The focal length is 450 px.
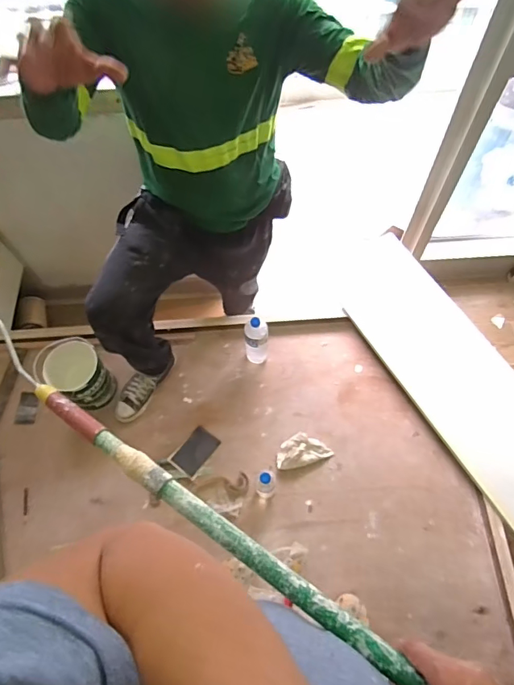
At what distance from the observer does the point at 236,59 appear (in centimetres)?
96.1

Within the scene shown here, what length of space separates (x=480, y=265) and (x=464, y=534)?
1.252m

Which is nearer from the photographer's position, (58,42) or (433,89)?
(58,42)

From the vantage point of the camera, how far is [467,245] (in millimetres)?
2065

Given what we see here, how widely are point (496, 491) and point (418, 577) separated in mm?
344

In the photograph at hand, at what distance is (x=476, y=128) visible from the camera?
1376 mm

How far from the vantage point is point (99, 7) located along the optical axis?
0.845 metres

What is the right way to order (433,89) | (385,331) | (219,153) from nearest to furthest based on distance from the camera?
(219,153) < (385,331) < (433,89)

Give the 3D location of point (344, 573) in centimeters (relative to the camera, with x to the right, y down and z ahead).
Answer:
(26.8, 70.8, 137.5)

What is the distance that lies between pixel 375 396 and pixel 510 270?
1.029 m

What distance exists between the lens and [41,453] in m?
1.490

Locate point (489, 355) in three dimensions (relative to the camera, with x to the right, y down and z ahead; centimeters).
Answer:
(80.8, 4.4, 156.2)

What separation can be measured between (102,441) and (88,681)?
37.2cm

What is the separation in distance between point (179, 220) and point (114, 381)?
2.202ft

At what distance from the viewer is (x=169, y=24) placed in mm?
897

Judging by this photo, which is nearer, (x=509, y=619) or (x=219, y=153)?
(x=219, y=153)

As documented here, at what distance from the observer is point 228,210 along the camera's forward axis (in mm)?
1198

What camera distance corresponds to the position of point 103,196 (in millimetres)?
1652

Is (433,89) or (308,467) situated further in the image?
(433,89)

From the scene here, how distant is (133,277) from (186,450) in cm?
64.2

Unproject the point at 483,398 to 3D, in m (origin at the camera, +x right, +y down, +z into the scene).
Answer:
(0.742, 0.184, 1.477)

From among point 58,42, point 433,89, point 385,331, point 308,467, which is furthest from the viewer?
point 433,89

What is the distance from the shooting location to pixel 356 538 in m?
1.397
